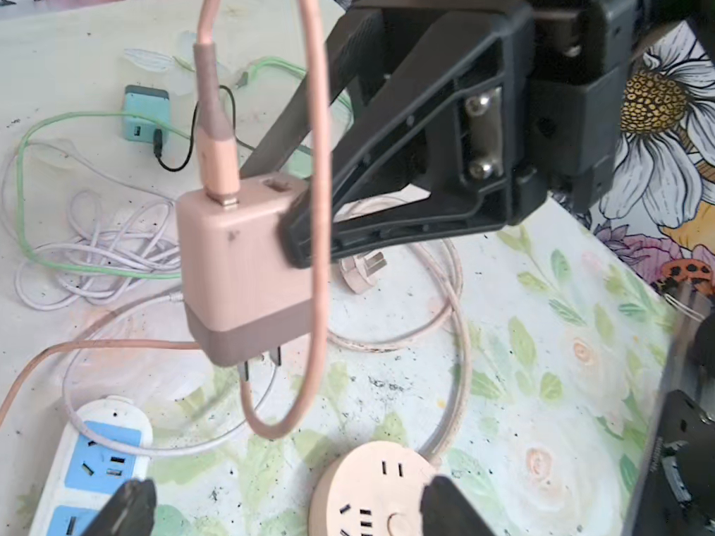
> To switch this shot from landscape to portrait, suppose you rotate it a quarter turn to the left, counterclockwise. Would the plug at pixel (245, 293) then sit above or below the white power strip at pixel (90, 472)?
above
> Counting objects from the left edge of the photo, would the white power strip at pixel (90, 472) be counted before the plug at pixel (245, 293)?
yes
